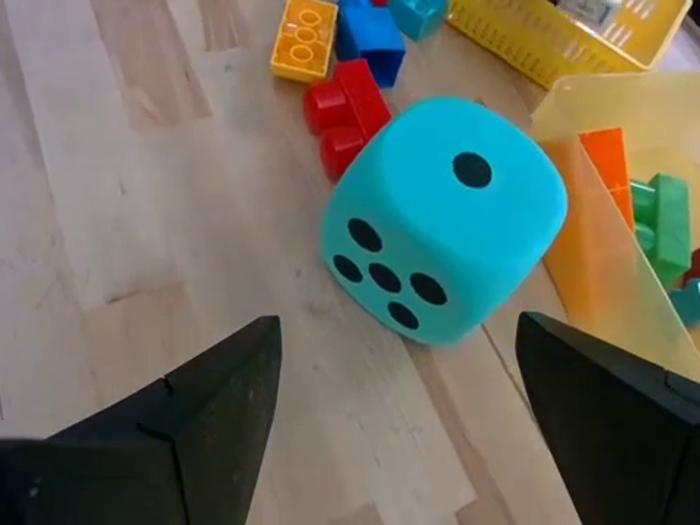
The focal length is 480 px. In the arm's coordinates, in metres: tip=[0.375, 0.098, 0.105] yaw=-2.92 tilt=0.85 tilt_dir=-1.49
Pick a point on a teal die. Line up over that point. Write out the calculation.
Teal die: at (444, 218)
Spot straight below the gripper: (348, 422)
Gap right in the picture ~ 0.024 m
Gap up in the picture ~ 0.060 m
Picture right, in the arm's axes = (cos(yaw), sin(yaw)) = (cos(-2.92), sin(-2.92)) = (-0.976, -0.220)
Picture up, in the arm's axes = (-sin(yaw), cos(yaw)) = (0.220, -0.976)
Move = gap right * picture right + gap up * picture up = 0.024 * (-0.976, -0.220) + 0.060 * (0.220, -0.976) = (-0.010, -0.064) m
New position = tip + move = (0.375, 0.098) + (-0.010, -0.064) = (0.365, 0.034) m
Length of the move = sqrt((-0.010)**2 + (-0.064)**2) = 0.065 m
Lined up before the move (within 0.02 m)? 0.065 >= 0.02, so no
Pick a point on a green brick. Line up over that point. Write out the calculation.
Green brick: at (661, 197)
Spot straight below the gripper: (348, 422)
Gap right in the picture ~ 0.176 m
Gap up in the picture ~ 0.125 m
Picture right, in the arm's axes = (cos(yaw), sin(yaw)) = (cos(-2.92), sin(-2.92)) = (-0.976, -0.220)
Picture up, in the arm's axes = (-sin(yaw), cos(yaw)) = (0.220, -0.976)
Move = gap right * picture right + gap up * picture up = 0.176 * (-0.976, -0.220) + 0.125 * (0.220, -0.976) = (-0.144, -0.161) m
New position = tip + move = (0.375, 0.098) + (-0.144, -0.161) = (0.231, -0.063) m
Length of the move = sqrt((-0.144)**2 + (-0.161)**2) = 0.216 m
Lined up before the move (within 0.02 m)? 0.216 >= 0.02, so no
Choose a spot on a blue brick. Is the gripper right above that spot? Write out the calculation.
Blue brick: at (369, 38)
Spot straight below the gripper: (348, 422)
Gap right in the picture ~ 0.003 m
Gap up in the picture ~ 0.209 m
Picture right, in the arm's axes = (cos(yaw), sin(yaw)) = (cos(-2.92), sin(-2.92)) = (-0.976, -0.220)
Picture up, in the arm's axes = (-sin(yaw), cos(yaw)) = (0.220, -0.976)
Move = gap right * picture right + gap up * picture up = 0.003 * (-0.976, -0.220) + 0.209 * (0.220, -0.976) = (0.043, -0.205) m
New position = tip + move = (0.375, 0.098) + (0.043, -0.205) = (0.418, -0.107) m
Length of the move = sqrt(0.043**2 + (-0.205)**2) = 0.209 m
Lined up (within 0.02 m)? 0.209 >= 0.02, so no
